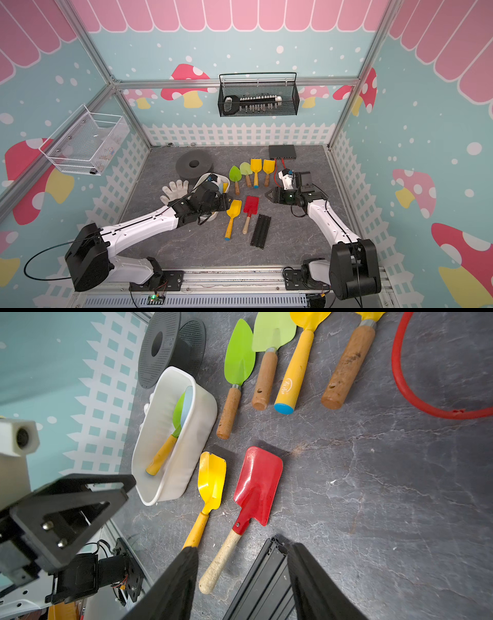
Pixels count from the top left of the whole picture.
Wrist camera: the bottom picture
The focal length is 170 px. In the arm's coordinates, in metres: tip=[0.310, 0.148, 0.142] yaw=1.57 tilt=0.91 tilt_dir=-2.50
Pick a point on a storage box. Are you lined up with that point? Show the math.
Storage box: at (198, 427)
Spot straight below the gripper: (243, 559)
Gap right in the picture ≈ -0.172 m
Gap up in the picture ≈ 0.148 m
Picture right, in the arm's axes = (cos(yaw), sin(yaw)) = (cos(1.57), sin(1.57)) = (0.001, 1.000)
Picture up, in the arm's axes = (-sin(yaw), cos(yaw)) = (-1.000, 0.001)
Move = gap right * picture right + gap up * picture up = -0.172 * (0.001, 1.000) + 0.148 * (-1.000, 0.001) = (-0.148, -0.172) m
Target = tip + move = (0.310, 0.148) + (-0.148, -0.172) = (0.162, -0.024) m
Distance to move = sqrt((-0.148)^2 + (-0.172)^2) = 0.227 m
Lined up (within 0.02 m)? 0.227 >= 0.02, so no
